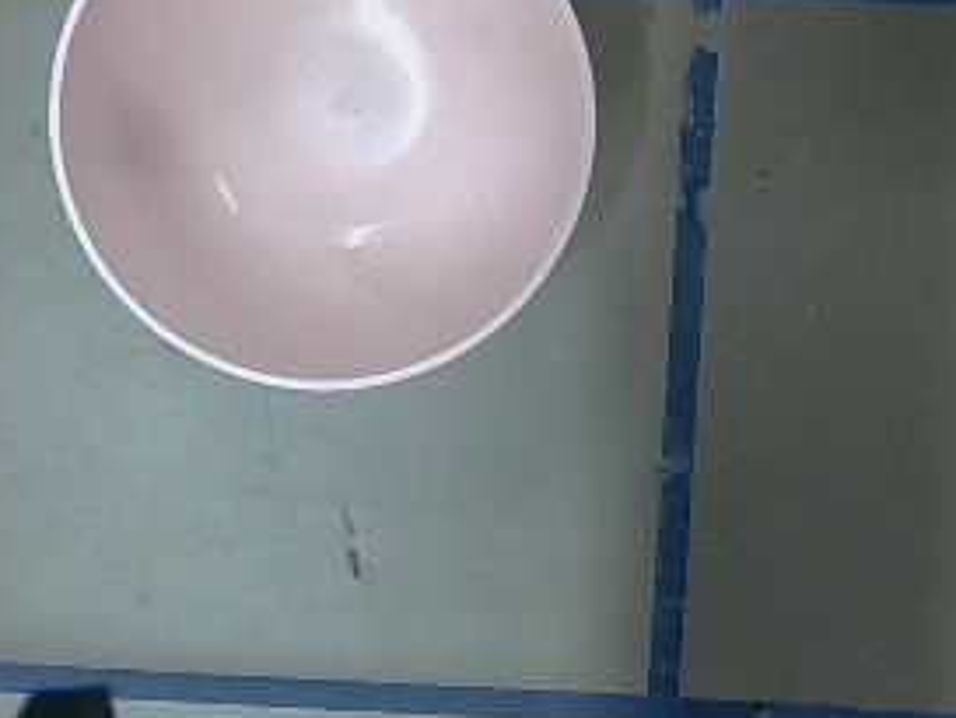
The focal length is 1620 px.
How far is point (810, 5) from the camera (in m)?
0.504
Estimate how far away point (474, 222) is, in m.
0.487
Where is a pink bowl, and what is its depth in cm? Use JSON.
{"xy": [320, 117], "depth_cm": 50.4}
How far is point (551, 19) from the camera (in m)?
0.449
